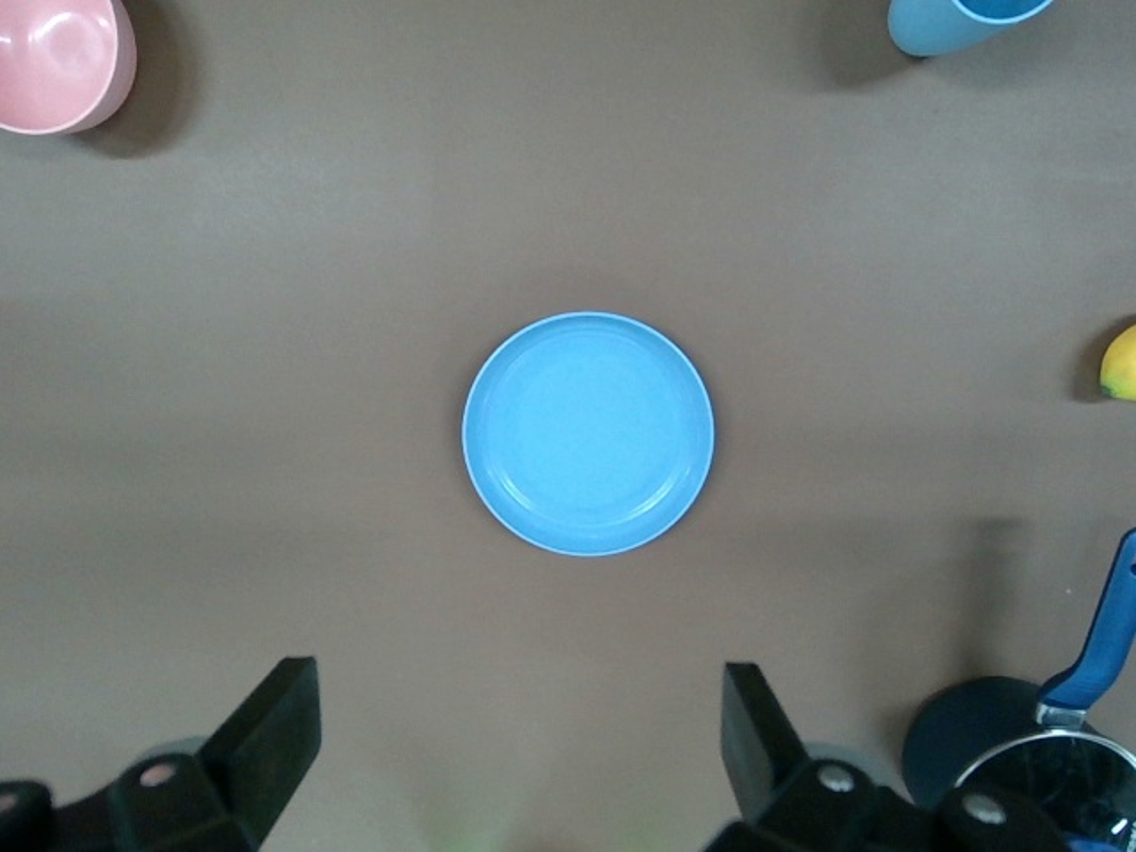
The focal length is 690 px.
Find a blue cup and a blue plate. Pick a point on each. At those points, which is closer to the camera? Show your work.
Blue cup: at (929, 27), depth ≈ 44.4 cm
Blue plate: at (590, 418), depth ≈ 55.9 cm
Depths: 44.4 < 55.9
Closer to the camera: blue cup
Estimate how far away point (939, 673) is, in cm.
60.5
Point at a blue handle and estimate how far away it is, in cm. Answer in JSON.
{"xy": [1074, 691], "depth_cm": 51.9}
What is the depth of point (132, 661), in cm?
63.0
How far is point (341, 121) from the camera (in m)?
0.524
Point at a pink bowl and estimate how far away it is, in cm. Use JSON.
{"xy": [68, 54], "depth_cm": 51.3}
